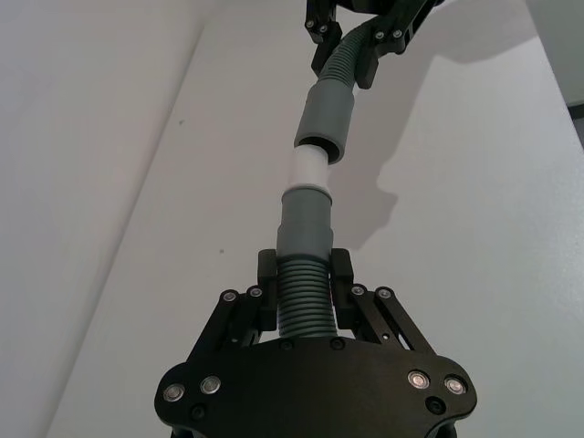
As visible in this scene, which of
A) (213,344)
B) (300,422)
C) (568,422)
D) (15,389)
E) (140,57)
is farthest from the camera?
(140,57)

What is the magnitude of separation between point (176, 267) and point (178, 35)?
17.71 inches

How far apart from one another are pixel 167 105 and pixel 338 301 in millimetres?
556

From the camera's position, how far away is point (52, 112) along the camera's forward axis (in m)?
0.43

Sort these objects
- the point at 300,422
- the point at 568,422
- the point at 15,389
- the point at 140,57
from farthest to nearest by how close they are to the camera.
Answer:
1. the point at 140,57
2. the point at 15,389
3. the point at 568,422
4. the point at 300,422

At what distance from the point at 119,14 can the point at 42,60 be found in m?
0.16

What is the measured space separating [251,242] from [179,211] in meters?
0.12

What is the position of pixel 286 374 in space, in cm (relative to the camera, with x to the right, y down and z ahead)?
(-0.1, 4.3, 9.9)

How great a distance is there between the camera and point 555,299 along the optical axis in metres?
0.24

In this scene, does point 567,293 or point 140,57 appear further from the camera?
point 140,57

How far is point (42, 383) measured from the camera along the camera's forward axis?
390 mm

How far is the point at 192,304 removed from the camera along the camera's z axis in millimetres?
361

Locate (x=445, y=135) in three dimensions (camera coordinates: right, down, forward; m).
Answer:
(0.148, -0.081, 0.341)

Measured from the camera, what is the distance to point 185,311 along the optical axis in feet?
1.18

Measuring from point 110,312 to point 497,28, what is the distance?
530mm

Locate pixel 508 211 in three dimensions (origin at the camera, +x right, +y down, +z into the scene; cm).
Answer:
(17.3, -0.7, 28.2)

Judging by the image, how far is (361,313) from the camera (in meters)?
0.14

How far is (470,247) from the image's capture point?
278 millimetres

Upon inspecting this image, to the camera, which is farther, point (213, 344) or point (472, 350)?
point (472, 350)

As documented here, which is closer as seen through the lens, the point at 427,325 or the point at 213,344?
the point at 213,344

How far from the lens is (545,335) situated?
230 millimetres

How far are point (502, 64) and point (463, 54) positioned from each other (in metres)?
0.04

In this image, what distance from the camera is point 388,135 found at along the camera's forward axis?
0.37m
